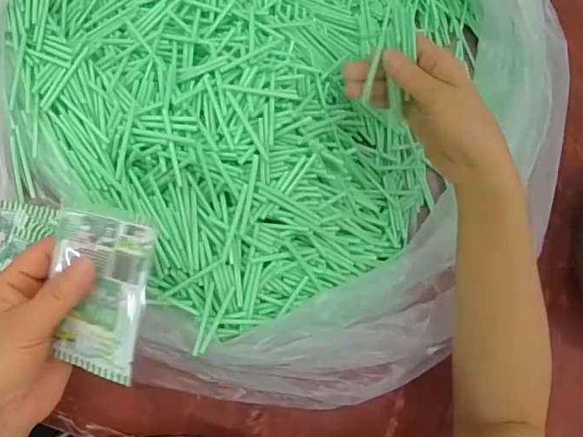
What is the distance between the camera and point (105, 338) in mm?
284

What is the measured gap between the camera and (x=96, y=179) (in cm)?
36.5

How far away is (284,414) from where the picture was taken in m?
0.421

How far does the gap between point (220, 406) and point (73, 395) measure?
0.391ft

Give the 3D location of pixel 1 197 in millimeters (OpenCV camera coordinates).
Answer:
(-223, -19, 367)

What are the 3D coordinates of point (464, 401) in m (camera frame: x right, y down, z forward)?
(0.149, 0.141, 0.400)

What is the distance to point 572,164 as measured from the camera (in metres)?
0.573

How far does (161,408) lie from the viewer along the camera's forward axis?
393 mm

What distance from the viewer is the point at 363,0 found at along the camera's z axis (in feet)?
1.638

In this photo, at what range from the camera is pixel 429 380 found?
1.512 feet

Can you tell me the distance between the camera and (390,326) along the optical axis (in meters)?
0.425

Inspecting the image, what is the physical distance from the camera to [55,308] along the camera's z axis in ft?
0.897

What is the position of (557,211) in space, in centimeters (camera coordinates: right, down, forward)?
(31.0, -1.4, 55.3)
